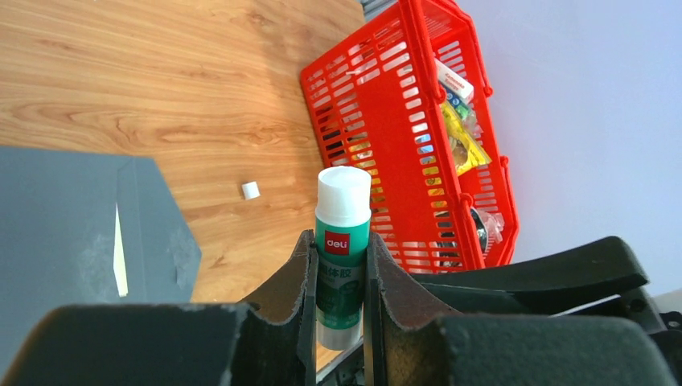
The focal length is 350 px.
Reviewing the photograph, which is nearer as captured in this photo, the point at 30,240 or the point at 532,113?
the point at 30,240

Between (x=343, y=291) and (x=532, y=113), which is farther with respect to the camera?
(x=532, y=113)

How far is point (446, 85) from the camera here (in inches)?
25.66

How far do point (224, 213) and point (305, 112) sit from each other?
0.805ft

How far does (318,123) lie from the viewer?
1.960ft

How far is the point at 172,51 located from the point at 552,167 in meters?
0.695

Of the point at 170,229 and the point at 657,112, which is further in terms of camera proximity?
the point at 657,112

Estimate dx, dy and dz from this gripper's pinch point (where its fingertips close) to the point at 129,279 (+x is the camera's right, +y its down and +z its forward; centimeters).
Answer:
(-21.3, 6.4, 18.9)

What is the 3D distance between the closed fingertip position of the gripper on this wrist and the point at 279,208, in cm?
38.2

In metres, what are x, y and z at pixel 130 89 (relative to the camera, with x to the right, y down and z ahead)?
(-0.232, -0.114, 0.369)

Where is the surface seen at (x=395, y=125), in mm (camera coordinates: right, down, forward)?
(70, -102, 504)

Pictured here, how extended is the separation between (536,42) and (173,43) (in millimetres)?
655

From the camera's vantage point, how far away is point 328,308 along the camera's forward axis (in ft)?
0.431

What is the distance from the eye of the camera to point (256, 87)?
519 millimetres

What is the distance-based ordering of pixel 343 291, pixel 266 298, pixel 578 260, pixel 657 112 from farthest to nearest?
1. pixel 657 112
2. pixel 578 260
3. pixel 343 291
4. pixel 266 298

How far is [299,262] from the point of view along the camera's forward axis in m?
0.105

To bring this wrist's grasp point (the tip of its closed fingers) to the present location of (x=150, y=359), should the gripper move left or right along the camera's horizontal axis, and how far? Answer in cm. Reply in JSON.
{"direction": "left", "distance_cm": 1.6}

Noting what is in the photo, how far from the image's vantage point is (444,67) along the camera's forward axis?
2.119 feet

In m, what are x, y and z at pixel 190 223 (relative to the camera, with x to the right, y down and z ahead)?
(-0.181, 0.032, 0.400)

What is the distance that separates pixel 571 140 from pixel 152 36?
720 mm

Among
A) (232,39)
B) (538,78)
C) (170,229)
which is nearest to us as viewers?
(170,229)

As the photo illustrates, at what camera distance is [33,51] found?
0.307 m

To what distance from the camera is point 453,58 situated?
70.8 cm

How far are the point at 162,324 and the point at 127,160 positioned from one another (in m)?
0.386

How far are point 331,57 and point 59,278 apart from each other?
0.439 m

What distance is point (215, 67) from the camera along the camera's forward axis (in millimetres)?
463

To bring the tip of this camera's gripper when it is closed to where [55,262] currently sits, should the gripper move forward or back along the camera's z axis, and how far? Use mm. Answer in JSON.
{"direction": "forward", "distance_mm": 145}
